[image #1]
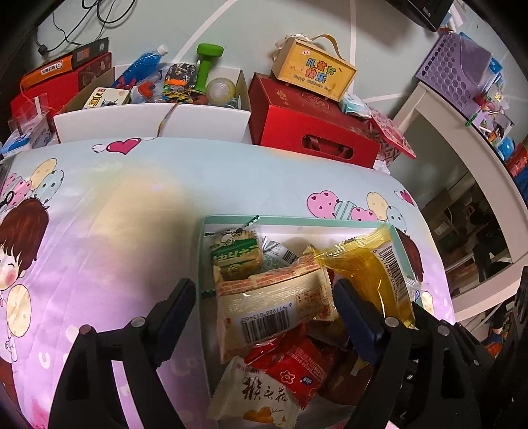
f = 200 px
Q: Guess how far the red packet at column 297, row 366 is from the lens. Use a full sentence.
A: The z-distance from the camera to the red packet at column 297, row 366 is 12.5 cm.
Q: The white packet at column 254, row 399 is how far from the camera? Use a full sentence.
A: The depth of the white packet at column 254, row 399 is 11.6 cm.
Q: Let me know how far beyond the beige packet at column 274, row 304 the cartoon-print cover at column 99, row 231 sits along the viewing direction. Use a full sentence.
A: The offset in depth of the cartoon-print cover at column 99, row 231 relative to the beige packet at column 274, row 304 is 5.1 cm.
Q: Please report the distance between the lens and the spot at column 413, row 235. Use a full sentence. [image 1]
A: Measured from the camera, the spot at column 413, row 235 is 32.8 cm away.
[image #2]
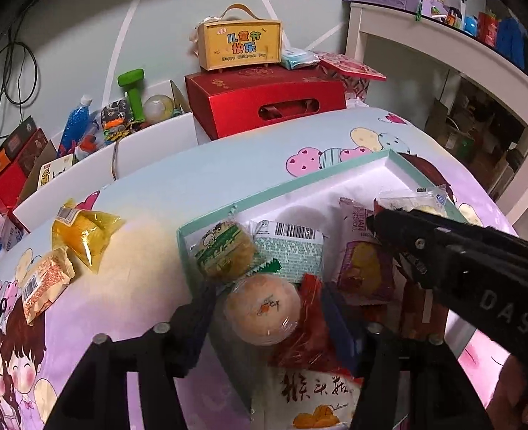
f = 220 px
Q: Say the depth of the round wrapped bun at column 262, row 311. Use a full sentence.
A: Measured from the camera, the round wrapped bun at column 262, row 311 is 12.9 cm away.
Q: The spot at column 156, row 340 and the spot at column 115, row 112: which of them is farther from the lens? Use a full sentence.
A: Between the spot at column 156, row 340 and the spot at column 115, row 112, the greater distance from the camera belongs to the spot at column 115, row 112.
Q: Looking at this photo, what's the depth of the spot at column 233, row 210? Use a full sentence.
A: Measured from the camera, the spot at column 233, row 210 is 20.3 cm away.
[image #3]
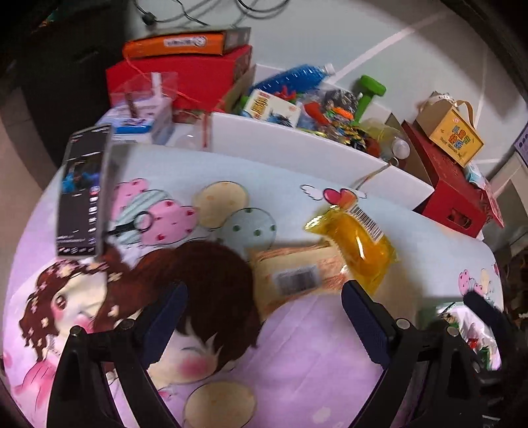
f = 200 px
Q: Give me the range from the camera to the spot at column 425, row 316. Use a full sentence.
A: The depth of the spot at column 425, row 316 is 19.4 cm.
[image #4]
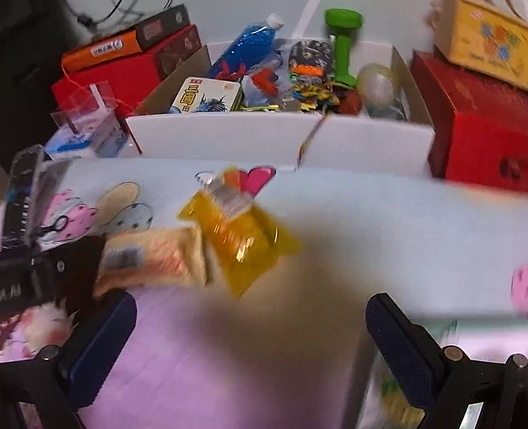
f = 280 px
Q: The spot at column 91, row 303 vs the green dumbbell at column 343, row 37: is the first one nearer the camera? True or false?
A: true
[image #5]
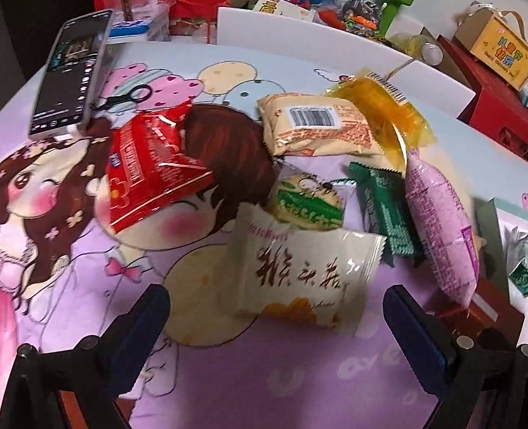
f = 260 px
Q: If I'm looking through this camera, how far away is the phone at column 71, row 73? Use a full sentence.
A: The phone at column 71, row 73 appears at a camera distance of 18.4 cm.
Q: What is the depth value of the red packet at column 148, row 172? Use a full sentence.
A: Relative to the camera, the red packet at column 148, row 172 sits at a depth of 14.1 cm.
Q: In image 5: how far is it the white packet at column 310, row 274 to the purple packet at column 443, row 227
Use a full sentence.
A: Going straight from the white packet at column 310, row 274 to the purple packet at column 443, row 227 covers 8.5 cm.
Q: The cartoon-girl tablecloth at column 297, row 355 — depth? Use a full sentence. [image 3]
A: The cartoon-girl tablecloth at column 297, row 355 appears at a camera distance of 15.9 cm.
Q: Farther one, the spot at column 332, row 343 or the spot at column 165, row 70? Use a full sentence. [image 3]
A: Seen from the camera, of the spot at column 332, row 343 and the spot at column 165, row 70 the further one is the spot at column 165, row 70.
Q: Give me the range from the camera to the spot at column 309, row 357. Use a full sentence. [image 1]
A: The camera's distance to the spot at column 309, row 357 comes out to 13.0 cm.
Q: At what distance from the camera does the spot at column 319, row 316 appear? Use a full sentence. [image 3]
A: The range from the camera to the spot at column 319, row 316 is 18.1 cm.
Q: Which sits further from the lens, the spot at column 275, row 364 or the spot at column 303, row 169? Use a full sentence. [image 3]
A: Between the spot at column 303, row 169 and the spot at column 275, row 364, the one lying at greater depth is the spot at column 303, row 169.
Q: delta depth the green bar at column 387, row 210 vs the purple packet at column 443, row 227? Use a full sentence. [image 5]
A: The additional distance from the camera to the green bar at column 387, row 210, beyond the purple packet at column 443, row 227, is 3.7 cm.
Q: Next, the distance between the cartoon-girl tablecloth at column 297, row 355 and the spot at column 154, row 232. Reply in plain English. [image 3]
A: Straight-line distance, the cartoon-girl tablecloth at column 297, row 355 to the spot at column 154, row 232: 18.8 cm.
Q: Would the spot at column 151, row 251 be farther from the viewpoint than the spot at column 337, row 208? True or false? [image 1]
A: false
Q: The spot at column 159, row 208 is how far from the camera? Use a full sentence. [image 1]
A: The spot at column 159, row 208 has a depth from the camera of 21.2 cm.
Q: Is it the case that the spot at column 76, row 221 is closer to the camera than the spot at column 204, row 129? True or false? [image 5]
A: true
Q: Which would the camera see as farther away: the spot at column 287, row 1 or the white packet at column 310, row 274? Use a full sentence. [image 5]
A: Seen from the camera, of the spot at column 287, row 1 and the white packet at column 310, row 274 the further one is the spot at column 287, row 1.
